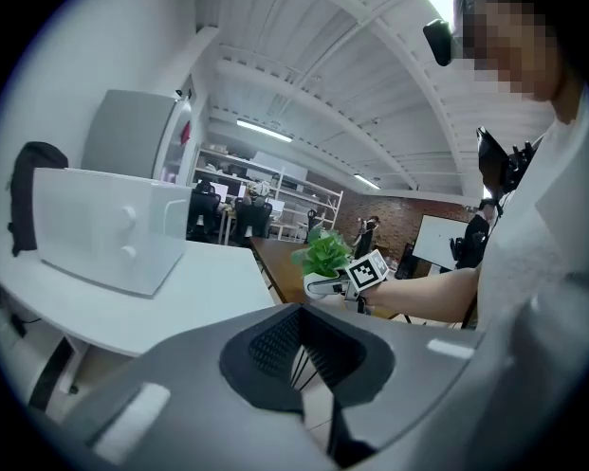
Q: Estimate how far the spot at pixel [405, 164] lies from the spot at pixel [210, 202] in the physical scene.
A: About 424.7 cm
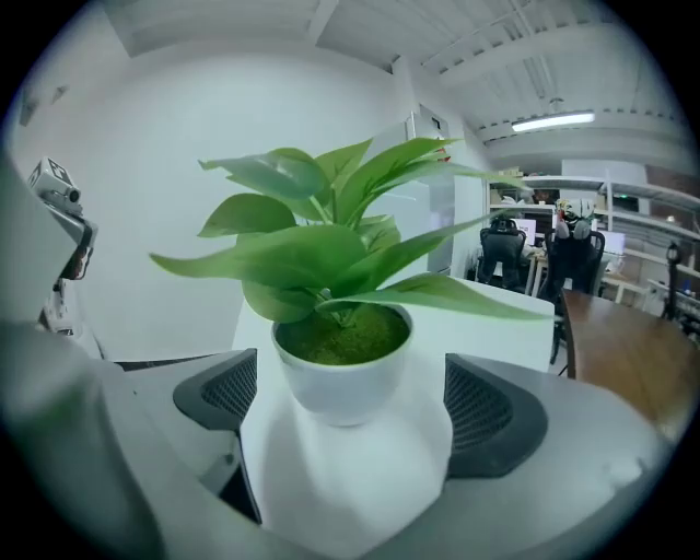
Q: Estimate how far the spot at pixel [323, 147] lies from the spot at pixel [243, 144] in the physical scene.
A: About 55.5 cm
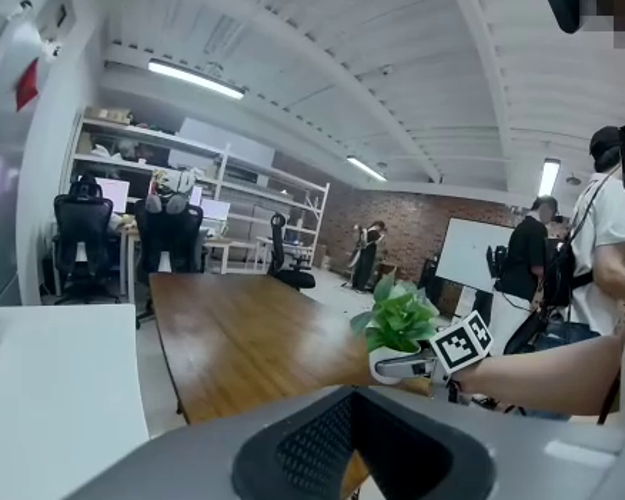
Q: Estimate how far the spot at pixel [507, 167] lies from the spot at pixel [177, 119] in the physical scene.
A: About 542.4 cm
